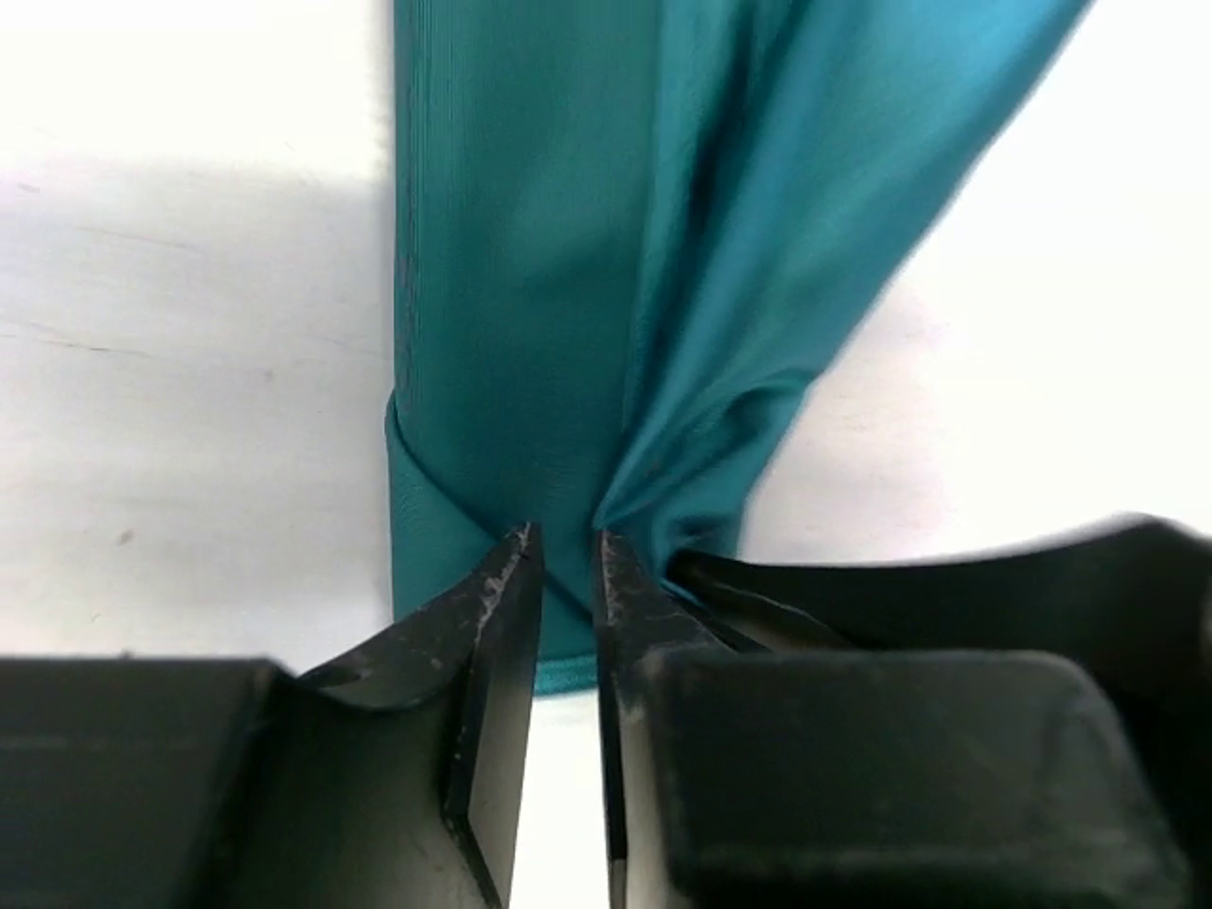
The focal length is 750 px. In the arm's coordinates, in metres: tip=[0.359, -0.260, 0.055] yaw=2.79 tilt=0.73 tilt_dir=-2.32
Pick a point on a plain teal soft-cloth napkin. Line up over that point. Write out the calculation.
Plain teal soft-cloth napkin: at (550, 285)
Spot straight below the gripper: (531, 509)
Error right in the image ≈ 0.004 m
Error up in the image ≈ 0.052 m
Image right, in the arm's axes = (cos(yaw), sin(yaw)) = (cos(2.79), sin(2.79)) = (-0.939, 0.344)
Image up, in the arm's axes = (-sin(yaw), cos(yaw)) = (-0.344, -0.939)
Move = error right · image right + error up · image up = 0.004 · (-0.939, 0.344) + 0.052 · (-0.344, -0.939) = (-0.022, -0.047) m
New position = tip + move = (0.359, -0.260) + (-0.022, -0.047) = (0.337, -0.307) m
Length of the move = √((-0.022)² + (-0.047)²) = 0.052 m
Lined up to begin with (within 0.02 m)? 0.052 ≥ 0.02, so no
